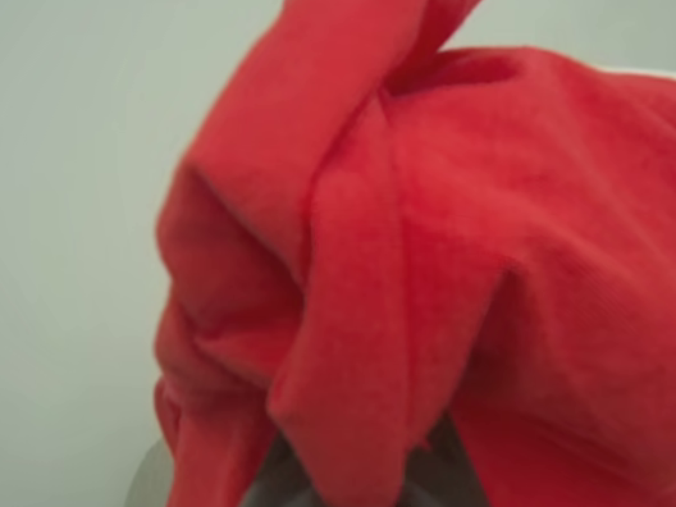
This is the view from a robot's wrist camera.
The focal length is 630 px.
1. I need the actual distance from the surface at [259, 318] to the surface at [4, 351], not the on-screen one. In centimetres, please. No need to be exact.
58
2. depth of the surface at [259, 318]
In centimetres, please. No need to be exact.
9
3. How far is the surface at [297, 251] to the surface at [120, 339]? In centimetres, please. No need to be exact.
57
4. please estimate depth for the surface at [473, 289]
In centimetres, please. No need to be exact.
8
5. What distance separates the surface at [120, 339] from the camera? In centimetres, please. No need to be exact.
61
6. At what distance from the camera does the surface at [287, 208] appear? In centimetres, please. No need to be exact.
7
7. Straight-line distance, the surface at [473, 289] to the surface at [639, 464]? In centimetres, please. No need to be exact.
4
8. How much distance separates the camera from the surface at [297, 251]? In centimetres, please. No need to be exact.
8
